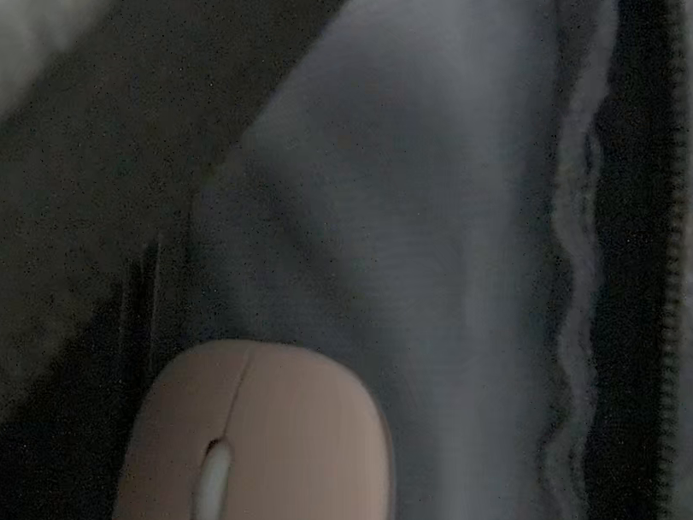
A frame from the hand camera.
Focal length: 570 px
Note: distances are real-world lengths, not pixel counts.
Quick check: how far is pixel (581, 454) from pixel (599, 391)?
0.8cm
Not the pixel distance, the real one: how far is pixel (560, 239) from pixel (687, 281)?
2.1cm
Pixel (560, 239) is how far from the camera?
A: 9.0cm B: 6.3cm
A
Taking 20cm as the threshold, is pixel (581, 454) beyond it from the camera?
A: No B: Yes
A
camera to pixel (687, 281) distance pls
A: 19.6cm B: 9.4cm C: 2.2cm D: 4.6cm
B
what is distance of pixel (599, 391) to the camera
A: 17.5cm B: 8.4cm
B
